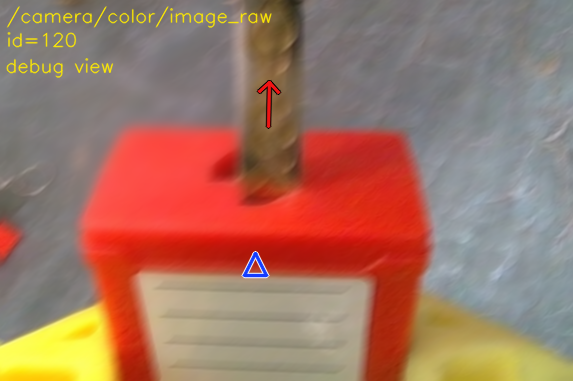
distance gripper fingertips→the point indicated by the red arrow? 5.0 cm
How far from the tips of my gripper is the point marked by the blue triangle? 3.7 cm
